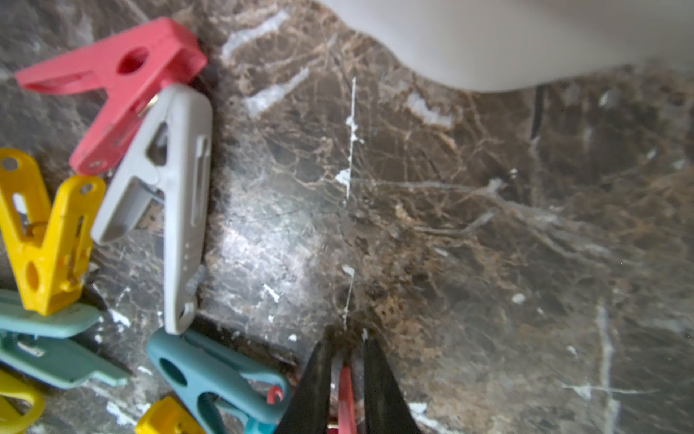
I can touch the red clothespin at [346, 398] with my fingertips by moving 0.0 inches left, 0.6 inches down and 0.3 inches back.
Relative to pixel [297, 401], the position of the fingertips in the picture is higher.
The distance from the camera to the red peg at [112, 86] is 2.8 inches.
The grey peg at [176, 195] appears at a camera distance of 2.9 inches.
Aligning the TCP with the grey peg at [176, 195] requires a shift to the left.
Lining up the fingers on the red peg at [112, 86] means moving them 2.7 inches left and 3.5 inches up.
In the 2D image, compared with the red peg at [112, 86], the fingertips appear lower.
